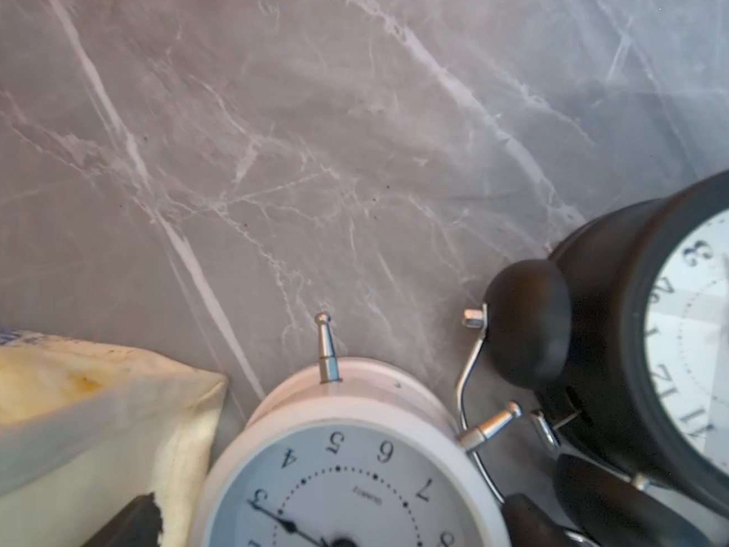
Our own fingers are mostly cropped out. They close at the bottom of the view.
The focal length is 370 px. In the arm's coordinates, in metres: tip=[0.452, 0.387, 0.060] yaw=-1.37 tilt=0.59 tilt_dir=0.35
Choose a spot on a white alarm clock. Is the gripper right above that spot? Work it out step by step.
White alarm clock: pixel (350, 542)
Going straight down, the gripper lands at: (332, 516)
Error right in the image: about 0.004 m
Error up in the image: about -0.004 m
Image right, in the arm's axes = (cos(yaw), sin(yaw)) = (cos(-1.37), sin(-1.37)) = (0.199, -0.980)
Image up, in the arm's axes = (-sin(yaw), cos(yaw)) = (0.980, 0.199)
Move = error right * image right + error up * image up = 0.004 * (0.199, -0.980) + (-0.004) * (0.980, 0.199) = (-0.003, -0.005) m
Target = tip + move = (0.452, 0.387) + (-0.003, -0.005) = (0.449, 0.382) m
Length of the move = sqrt((-0.003)^2 + (-0.005)^2) = 0.006 m
Lined up (within 0.02 m)? 0.006 < 0.02, so yes
